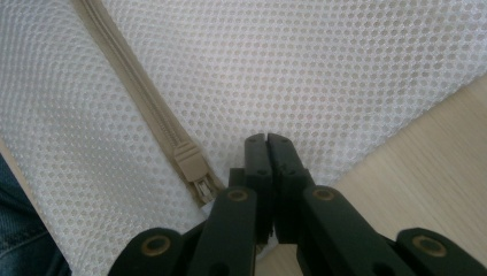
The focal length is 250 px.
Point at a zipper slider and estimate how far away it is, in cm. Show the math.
Position in the image: (188, 156)
Endpoints: (181, 143), (211, 200)
Size in the image = √((211 − 181)² + (200 − 143)²) = 64 px
True size ≈ 2.5 cm
Distance from the camera = focal length × true size / size in the image = 250 × 2.5 / 64 = 9.8 cm
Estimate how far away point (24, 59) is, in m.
0.117
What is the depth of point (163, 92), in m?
0.110
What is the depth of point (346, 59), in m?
0.102
